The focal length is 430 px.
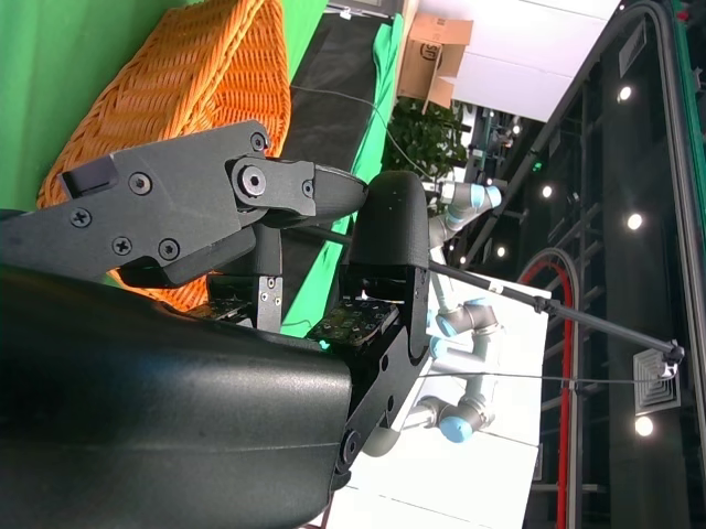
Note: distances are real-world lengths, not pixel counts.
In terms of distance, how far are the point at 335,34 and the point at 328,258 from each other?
68.9cm

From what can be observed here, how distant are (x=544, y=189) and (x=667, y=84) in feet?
7.21

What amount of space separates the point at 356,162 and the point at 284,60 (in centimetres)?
71.9

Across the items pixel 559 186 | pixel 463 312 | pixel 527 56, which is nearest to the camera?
pixel 463 312

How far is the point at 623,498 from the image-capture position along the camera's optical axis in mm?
3334

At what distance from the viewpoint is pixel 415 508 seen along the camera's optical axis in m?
1.90

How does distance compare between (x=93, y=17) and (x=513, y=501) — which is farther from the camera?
(x=513, y=501)

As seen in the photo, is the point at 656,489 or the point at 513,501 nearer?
the point at 513,501

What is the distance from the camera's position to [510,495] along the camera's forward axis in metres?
1.91

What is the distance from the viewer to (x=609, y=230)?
4249mm

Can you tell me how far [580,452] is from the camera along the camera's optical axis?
4126mm

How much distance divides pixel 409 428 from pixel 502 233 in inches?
198.84

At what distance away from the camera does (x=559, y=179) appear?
5.37 m

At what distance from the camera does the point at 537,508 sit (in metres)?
4.44

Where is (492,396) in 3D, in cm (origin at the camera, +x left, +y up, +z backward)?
(-55.8, -54.9, -176.6)

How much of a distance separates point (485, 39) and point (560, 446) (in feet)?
12.77

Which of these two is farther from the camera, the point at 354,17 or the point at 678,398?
the point at 678,398

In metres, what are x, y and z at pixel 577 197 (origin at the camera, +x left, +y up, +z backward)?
(-2.581, 0.770, -5.003)

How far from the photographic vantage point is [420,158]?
4.56 m

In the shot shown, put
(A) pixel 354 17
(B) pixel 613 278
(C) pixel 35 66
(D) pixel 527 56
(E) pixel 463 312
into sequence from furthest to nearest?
(B) pixel 613 278 → (D) pixel 527 56 → (E) pixel 463 312 → (A) pixel 354 17 → (C) pixel 35 66

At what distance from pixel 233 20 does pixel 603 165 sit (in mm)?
5077

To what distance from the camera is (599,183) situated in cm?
471.1

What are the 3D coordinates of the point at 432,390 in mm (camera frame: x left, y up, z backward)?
(-329, -555, -1867)
